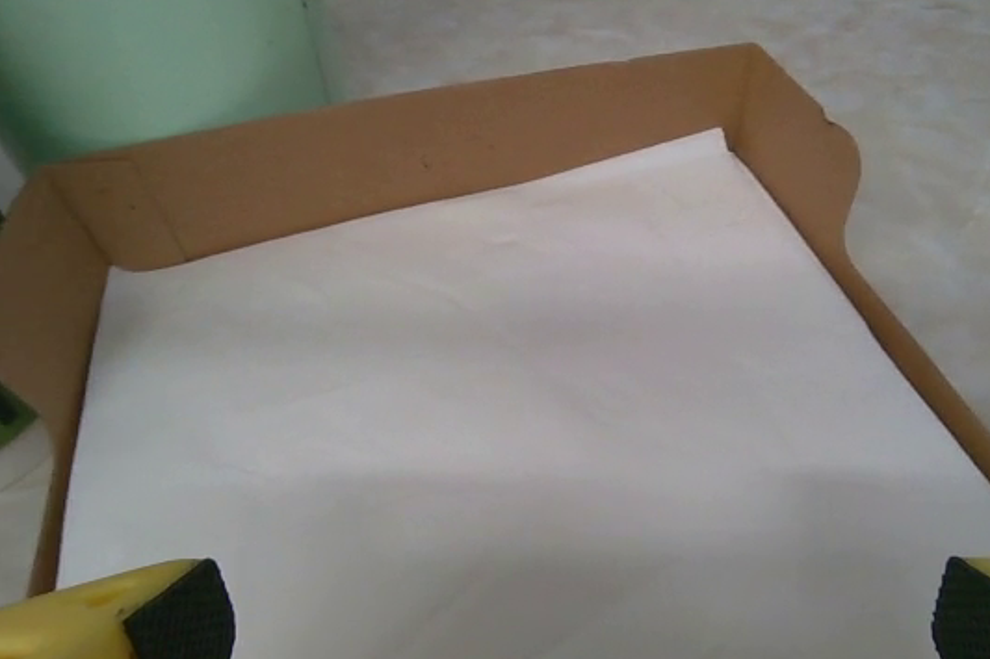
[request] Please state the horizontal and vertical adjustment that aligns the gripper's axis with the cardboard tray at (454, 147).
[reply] 0.040 m left / 0.023 m up
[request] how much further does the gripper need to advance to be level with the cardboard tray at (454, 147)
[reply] about 0.156 m
